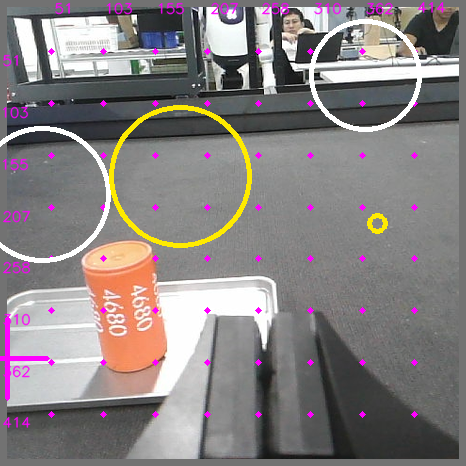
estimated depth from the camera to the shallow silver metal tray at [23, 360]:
13 inches
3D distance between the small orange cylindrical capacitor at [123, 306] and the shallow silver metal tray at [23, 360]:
4 inches
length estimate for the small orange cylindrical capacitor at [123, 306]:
4 inches
